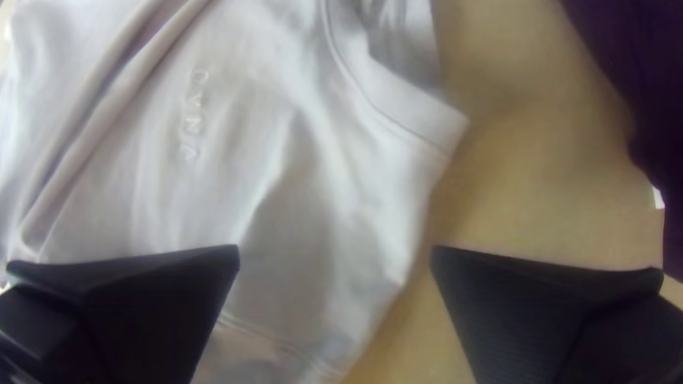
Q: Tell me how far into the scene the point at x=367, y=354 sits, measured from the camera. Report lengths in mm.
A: 154 millimeters
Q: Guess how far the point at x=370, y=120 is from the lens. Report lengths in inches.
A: 5.8 inches
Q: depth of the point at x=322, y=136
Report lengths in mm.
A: 159 millimeters
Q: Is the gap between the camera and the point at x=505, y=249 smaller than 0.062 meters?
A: no
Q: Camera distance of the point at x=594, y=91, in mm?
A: 145 millimeters
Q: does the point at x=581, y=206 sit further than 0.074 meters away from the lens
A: yes
